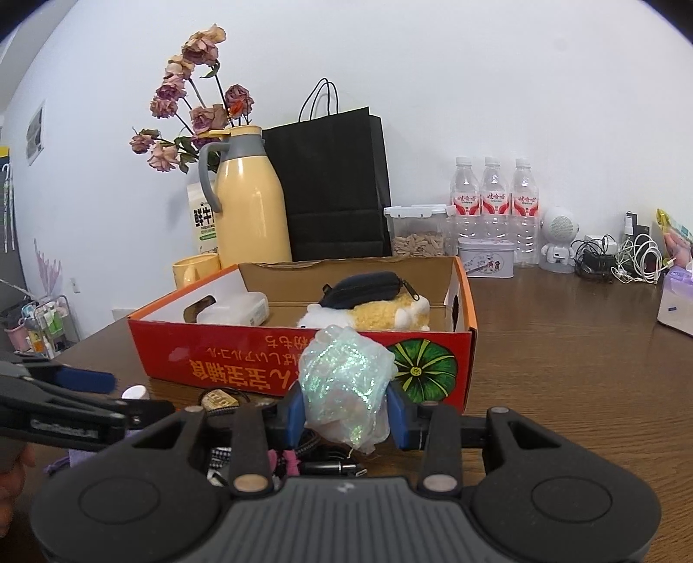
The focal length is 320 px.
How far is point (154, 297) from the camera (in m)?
1.045
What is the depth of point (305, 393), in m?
0.127
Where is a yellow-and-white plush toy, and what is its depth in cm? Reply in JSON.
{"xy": [400, 313], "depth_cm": 27.1}
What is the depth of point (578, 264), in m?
0.545
